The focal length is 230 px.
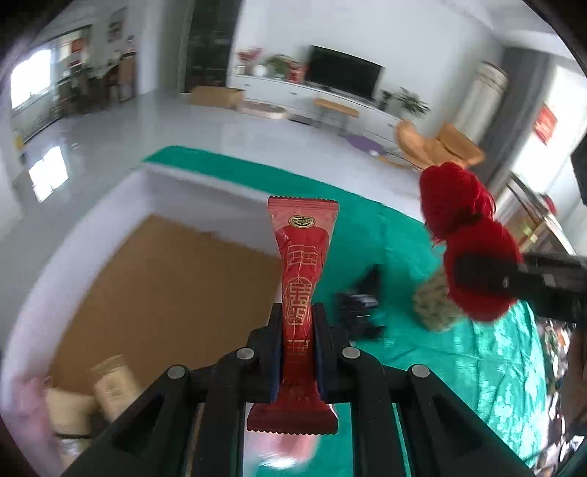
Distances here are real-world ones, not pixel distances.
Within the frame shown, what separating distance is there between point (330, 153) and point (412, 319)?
1.861m

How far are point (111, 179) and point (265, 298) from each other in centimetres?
164.7

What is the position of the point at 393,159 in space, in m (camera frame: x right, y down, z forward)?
(1.018, -0.986, 2.086)

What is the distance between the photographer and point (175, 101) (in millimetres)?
2214

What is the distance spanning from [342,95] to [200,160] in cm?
235.0

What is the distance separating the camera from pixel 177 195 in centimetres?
32.7

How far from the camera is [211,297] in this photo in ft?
1.095

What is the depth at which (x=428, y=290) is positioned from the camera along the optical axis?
34.0 centimetres

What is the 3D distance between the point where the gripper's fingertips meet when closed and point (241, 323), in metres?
0.218

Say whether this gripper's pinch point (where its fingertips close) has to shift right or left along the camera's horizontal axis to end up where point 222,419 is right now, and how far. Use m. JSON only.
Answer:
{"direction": "left", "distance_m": 0.019}

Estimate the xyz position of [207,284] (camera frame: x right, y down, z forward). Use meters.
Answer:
(-0.144, 0.052, 0.344)

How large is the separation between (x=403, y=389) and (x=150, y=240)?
0.419 metres

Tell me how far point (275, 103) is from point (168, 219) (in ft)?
8.345

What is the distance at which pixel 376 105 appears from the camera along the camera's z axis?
212.0 centimetres

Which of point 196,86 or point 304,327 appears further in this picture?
point 196,86

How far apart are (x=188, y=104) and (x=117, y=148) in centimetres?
125.1

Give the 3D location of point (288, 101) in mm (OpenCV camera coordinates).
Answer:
(-98, -1757, 2207)

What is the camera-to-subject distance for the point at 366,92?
202.9 centimetres

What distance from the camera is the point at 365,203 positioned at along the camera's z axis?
511 mm

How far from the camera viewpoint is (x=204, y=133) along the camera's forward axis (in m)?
1.736

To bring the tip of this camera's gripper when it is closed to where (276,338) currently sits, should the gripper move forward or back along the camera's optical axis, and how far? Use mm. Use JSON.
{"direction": "back", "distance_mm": 46}

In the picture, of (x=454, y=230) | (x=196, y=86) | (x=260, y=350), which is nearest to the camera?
(x=260, y=350)

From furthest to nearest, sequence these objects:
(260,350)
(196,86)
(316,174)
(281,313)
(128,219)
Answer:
(196,86), (316,174), (128,219), (281,313), (260,350)

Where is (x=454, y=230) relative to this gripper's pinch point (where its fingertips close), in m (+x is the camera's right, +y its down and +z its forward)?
(0.131, -0.053, 0.023)

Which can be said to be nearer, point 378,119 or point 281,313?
point 281,313

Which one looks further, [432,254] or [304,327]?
[432,254]

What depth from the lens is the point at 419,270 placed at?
0.415m
